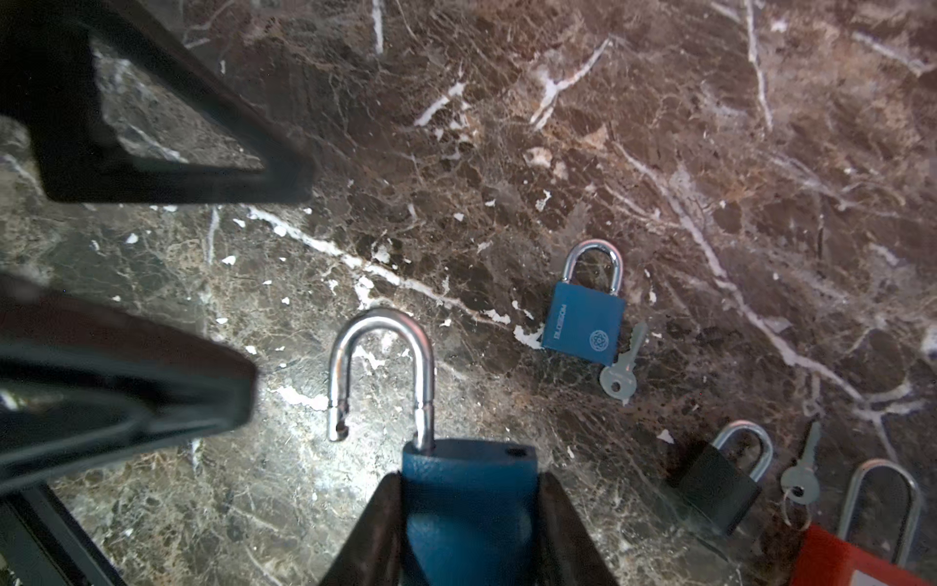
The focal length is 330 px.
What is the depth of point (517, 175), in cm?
19.8
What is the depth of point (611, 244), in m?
0.179
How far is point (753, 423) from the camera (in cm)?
17.3
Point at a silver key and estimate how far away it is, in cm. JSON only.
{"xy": [620, 383], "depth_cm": 17.9}
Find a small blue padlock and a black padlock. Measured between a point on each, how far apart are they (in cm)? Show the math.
Small blue padlock: at (583, 320), depth ≈ 17.1 cm
Black padlock: at (717, 489), depth ≈ 16.1 cm
Gap in the image plane ≈ 9.9 cm
Depth gap = 17.1 − 16.1 = 1.0 cm
Distance = √(gap in the image plane² + depth gap²) = √(9.9² + 1.0²) = 10.0 cm
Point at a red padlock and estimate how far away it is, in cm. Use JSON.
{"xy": [834, 562], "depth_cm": 14.8}
